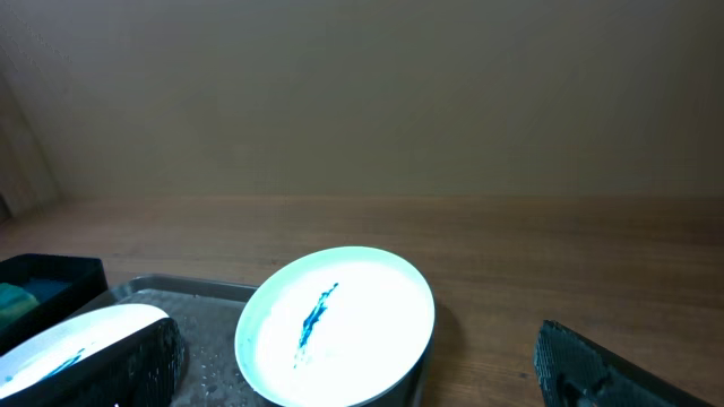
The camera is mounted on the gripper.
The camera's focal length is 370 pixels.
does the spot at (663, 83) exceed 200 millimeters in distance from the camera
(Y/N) Y
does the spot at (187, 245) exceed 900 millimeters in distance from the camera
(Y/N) N
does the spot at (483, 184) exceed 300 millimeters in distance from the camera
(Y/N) Y
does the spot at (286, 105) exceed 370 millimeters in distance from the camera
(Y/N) Y
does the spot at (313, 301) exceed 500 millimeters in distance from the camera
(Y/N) N
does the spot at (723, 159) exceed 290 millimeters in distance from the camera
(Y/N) Y
